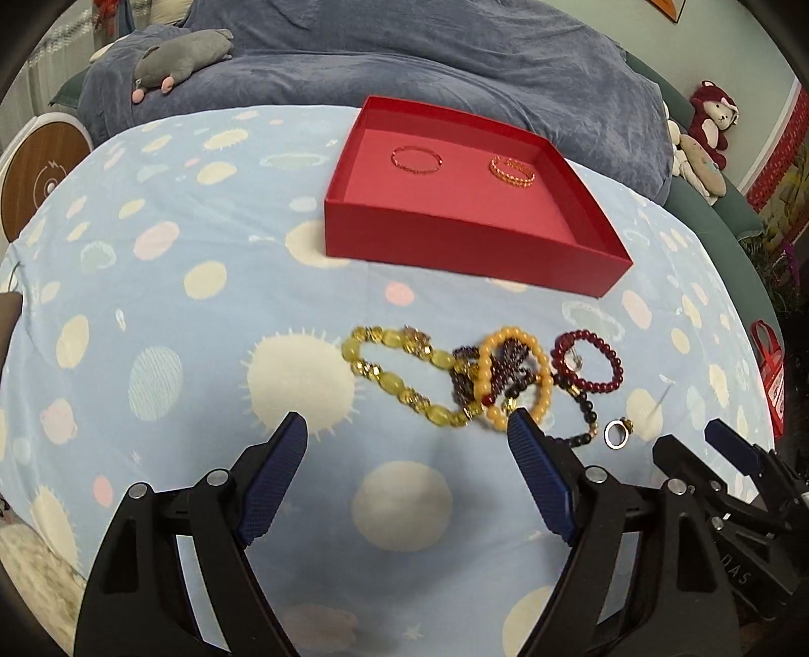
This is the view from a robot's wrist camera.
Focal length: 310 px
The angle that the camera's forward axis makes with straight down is 33 degrees.
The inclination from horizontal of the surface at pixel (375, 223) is 89 degrees.
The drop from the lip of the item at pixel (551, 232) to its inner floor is 4.8 centimetres.
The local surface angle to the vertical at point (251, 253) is 90 degrees.
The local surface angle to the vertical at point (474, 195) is 90 degrees.
